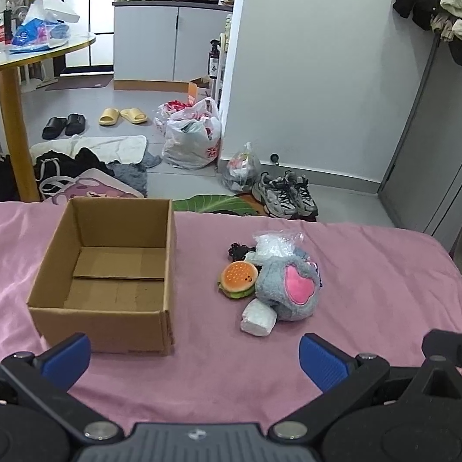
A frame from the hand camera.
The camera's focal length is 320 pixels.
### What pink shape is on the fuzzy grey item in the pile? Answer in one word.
Heart

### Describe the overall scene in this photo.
A robot's two dark grippers with blue pads reach over a surface covered in pink cloth, where an open box sits beside a small pile of soft-looking items. Behind it is a tiled floor with shoes, slippers, plastic bags and clothes, along with part of a table and some cabinets.

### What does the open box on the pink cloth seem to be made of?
Brown cardboard

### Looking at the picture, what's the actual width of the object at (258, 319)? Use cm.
4.4 cm

